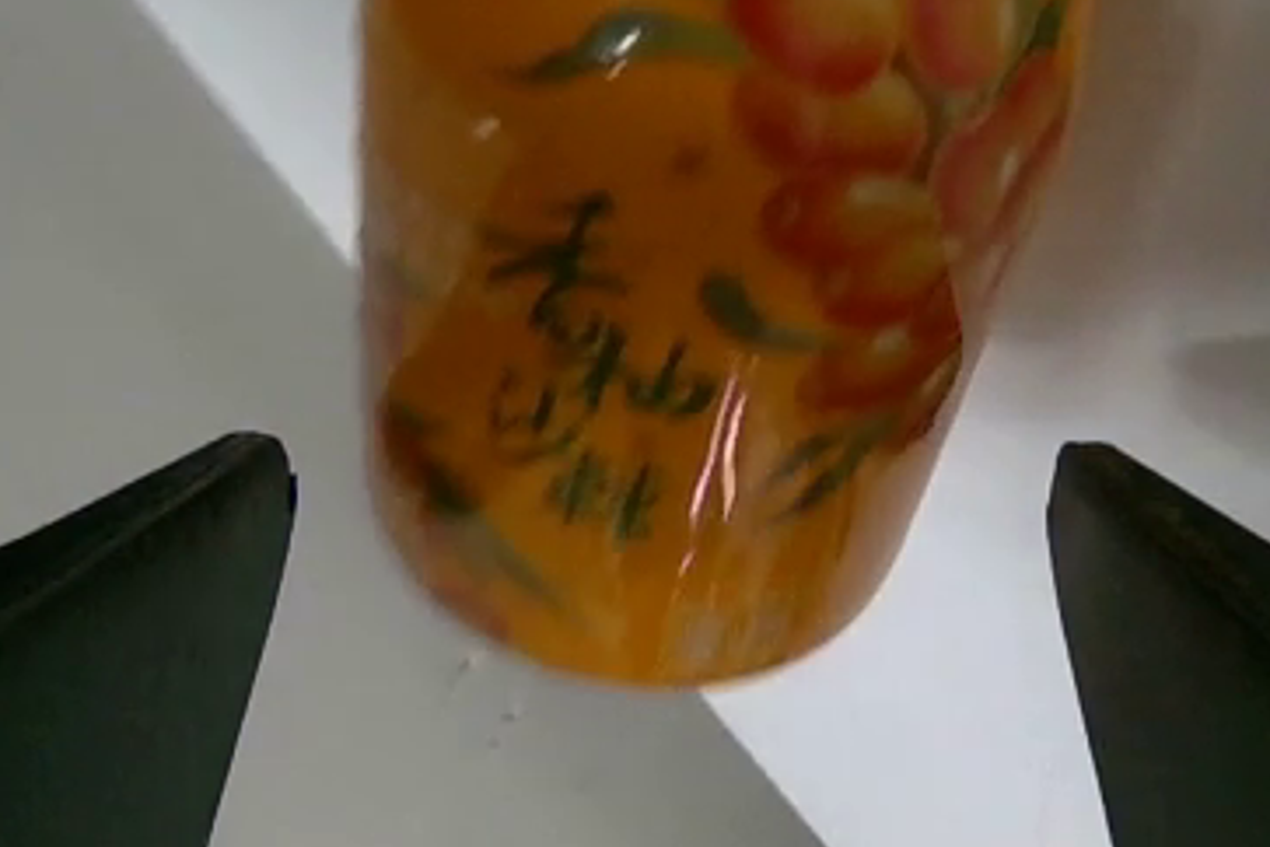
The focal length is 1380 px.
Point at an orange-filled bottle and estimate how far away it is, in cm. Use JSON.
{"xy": [722, 162], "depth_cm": 9.8}
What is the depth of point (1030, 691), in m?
0.24
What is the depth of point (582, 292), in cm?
10.6
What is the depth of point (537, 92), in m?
0.10
